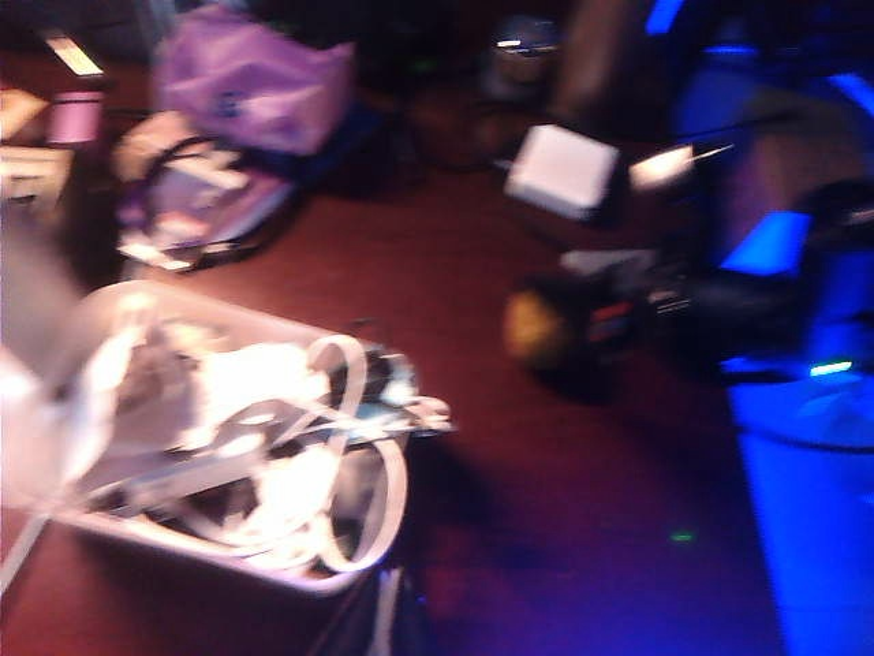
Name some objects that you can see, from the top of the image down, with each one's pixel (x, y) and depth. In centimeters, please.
purple bag: [238, 79], 52.1 cm
white power adapter: [566, 172], 59.0 cm
white plastic bin: [32, 455], 37.2 cm
white cable: [25, 543], 41.1 cm

